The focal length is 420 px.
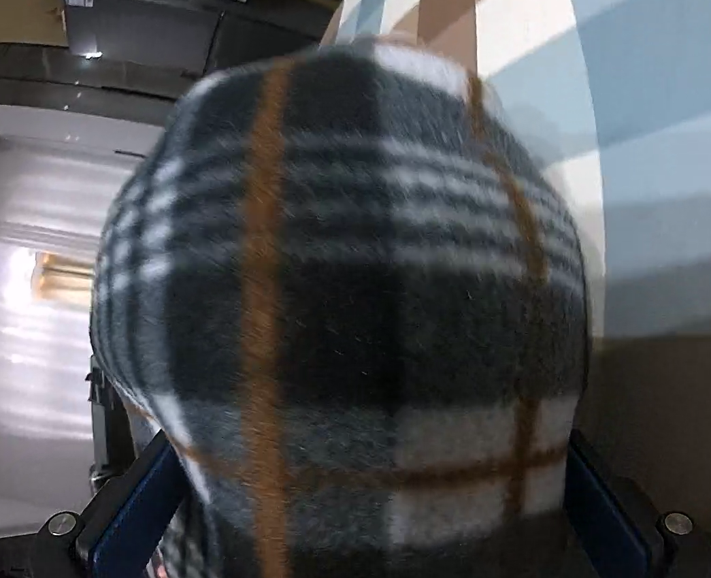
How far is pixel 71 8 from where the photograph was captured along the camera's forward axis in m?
1.146

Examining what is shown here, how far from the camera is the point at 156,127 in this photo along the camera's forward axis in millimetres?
2182

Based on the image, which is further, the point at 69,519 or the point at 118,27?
the point at 118,27

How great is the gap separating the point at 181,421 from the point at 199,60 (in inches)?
78.97

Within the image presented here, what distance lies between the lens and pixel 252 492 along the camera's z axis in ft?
0.214

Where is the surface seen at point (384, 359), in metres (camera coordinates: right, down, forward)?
(0.004, 0.011, 0.065)

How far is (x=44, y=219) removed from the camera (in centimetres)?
216.7

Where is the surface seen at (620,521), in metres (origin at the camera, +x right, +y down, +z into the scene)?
(0.055, 0.049, 0.066)

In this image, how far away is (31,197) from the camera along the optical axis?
6.967ft

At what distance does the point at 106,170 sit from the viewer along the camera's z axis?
7.762 feet

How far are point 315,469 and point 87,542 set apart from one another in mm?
51

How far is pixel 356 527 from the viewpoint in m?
0.064

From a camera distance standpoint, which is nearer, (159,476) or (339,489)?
(339,489)

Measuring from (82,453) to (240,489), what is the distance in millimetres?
2830

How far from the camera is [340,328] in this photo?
0.065m

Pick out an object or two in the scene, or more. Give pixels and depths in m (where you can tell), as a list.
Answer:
- folded plaid fleece garment (360, 314): 0.065 m
- checked bedcover (701, 41)
- dark fridge (135, 8): 1.247 m
- bright curtained window (20, 281)

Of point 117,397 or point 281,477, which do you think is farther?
point 117,397

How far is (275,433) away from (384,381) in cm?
1.9
